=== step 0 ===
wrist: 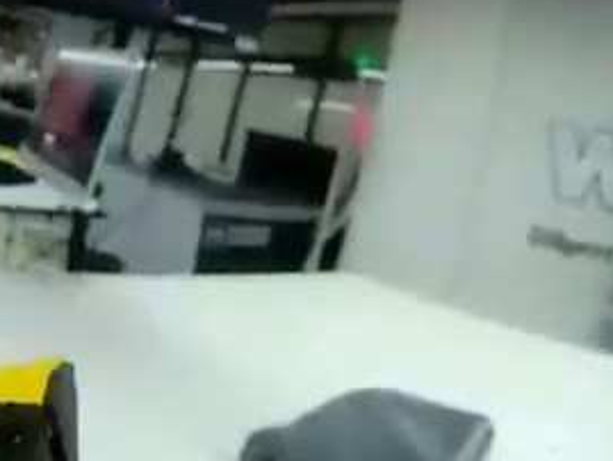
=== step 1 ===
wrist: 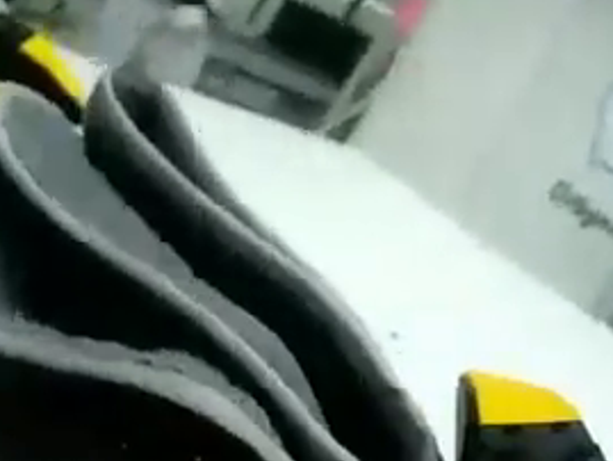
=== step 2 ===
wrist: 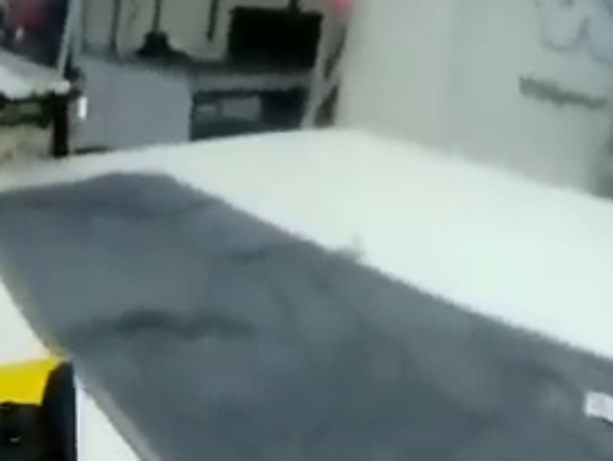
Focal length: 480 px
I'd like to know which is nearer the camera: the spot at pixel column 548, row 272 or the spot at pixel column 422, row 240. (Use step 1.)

the spot at pixel column 422, row 240

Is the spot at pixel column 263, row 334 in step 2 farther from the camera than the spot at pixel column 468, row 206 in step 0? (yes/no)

no

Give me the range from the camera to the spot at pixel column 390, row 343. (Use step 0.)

roughly 0.84 m

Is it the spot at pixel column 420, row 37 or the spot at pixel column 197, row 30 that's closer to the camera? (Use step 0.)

the spot at pixel column 197, row 30

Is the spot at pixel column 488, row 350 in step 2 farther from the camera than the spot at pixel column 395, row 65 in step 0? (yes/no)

no

